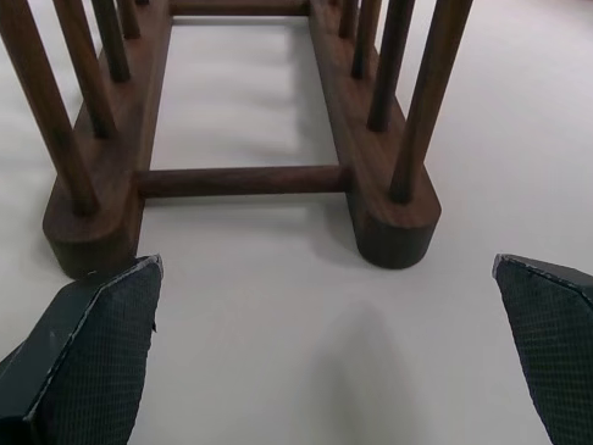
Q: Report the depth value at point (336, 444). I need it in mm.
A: That's 112 mm.
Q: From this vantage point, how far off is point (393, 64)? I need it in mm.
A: Close to 160 mm.
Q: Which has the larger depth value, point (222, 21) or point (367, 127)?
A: Point (222, 21) sits farther back.
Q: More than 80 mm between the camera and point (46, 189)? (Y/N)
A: Y
